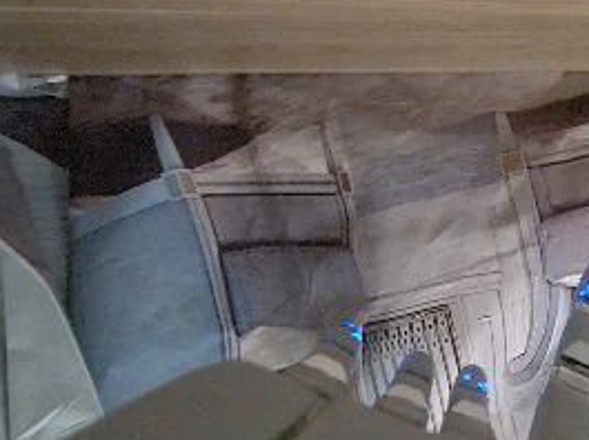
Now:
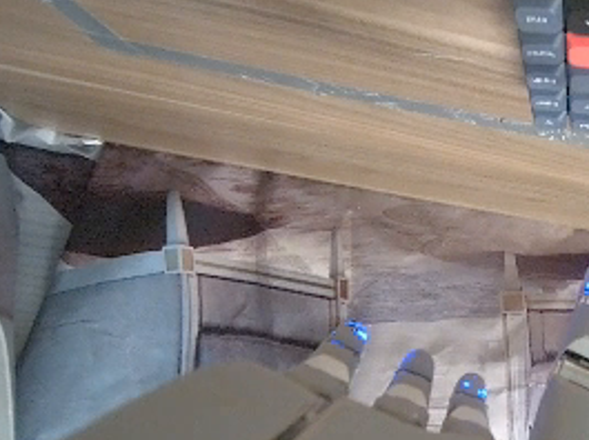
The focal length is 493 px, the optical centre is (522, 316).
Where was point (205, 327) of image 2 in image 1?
[224, 246]
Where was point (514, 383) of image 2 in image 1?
[526, 241]
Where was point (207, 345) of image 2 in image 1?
[231, 262]
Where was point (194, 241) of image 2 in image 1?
[188, 162]
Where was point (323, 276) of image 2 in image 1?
[322, 173]
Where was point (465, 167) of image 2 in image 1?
[440, 23]
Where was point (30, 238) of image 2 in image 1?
[33, 192]
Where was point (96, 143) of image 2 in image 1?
[61, 78]
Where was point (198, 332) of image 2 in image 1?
[219, 252]
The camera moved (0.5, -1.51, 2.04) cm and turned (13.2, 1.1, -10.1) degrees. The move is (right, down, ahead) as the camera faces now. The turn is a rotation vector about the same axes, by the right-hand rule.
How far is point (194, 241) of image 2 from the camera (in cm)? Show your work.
Same point in image 1: (188, 162)
Lens distortion: small, but non-square pixels can throw off triangulation
Estimated depth ≈ 52.1 cm
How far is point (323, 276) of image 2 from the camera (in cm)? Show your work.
Same point in image 1: (322, 173)
Lens distortion: small, but non-square pixels can throw off triangulation
Estimated depth ≈ 52.5 cm
